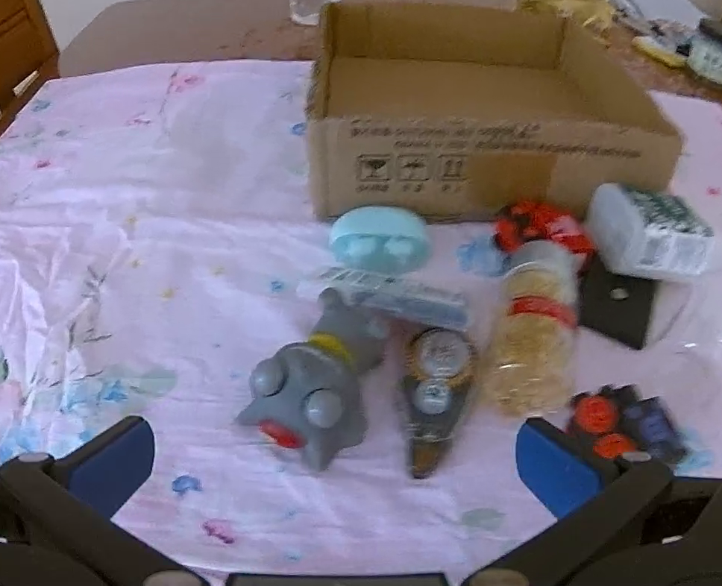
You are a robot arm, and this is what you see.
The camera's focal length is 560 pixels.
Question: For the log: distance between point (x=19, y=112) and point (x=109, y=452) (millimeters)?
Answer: Close to 510 mm.

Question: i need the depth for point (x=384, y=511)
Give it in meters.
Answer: Looks like 0.234 m.

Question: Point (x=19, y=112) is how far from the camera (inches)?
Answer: Depth: 18.5 in.

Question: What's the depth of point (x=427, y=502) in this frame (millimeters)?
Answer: Estimated at 238 mm.

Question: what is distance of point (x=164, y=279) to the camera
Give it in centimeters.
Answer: Around 32.3 cm.

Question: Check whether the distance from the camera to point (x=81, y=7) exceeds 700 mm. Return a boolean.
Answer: True

